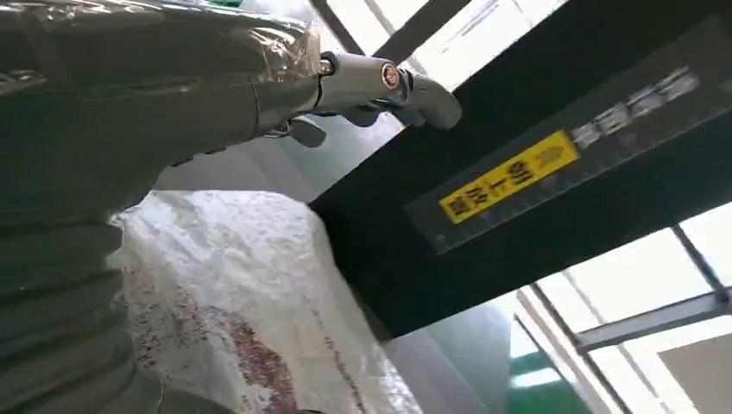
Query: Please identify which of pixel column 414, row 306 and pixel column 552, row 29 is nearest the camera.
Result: Pixel column 552, row 29
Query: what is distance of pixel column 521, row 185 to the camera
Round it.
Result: Approximately 24 centimeters
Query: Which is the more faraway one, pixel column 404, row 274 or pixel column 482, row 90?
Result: Pixel column 404, row 274
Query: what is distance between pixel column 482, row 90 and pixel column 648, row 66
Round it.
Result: Approximately 9 centimeters
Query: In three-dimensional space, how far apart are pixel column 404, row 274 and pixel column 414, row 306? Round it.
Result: Approximately 3 centimeters
